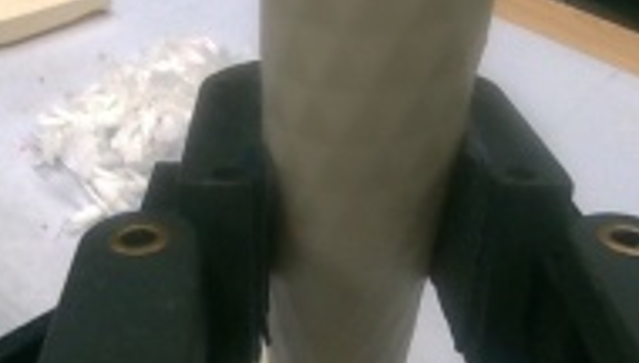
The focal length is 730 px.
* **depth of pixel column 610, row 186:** 38 centimetres
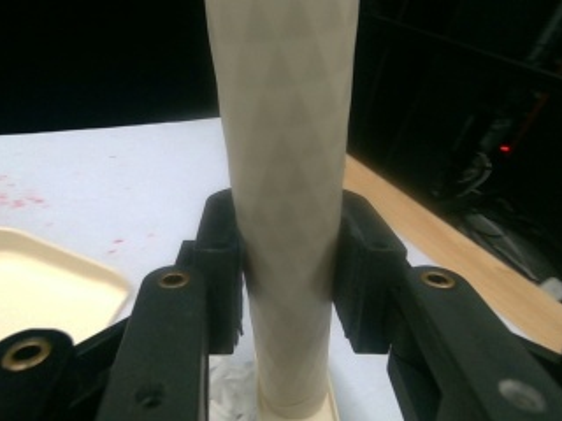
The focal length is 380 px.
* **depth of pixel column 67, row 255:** 23 centimetres
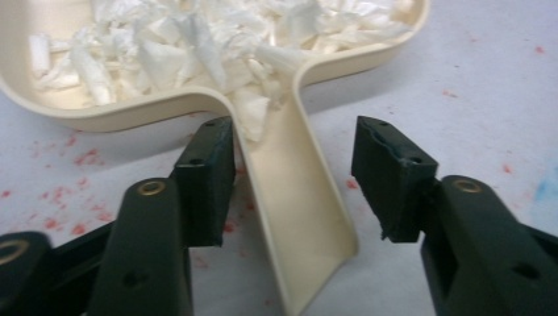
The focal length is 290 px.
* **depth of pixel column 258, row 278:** 10 centimetres
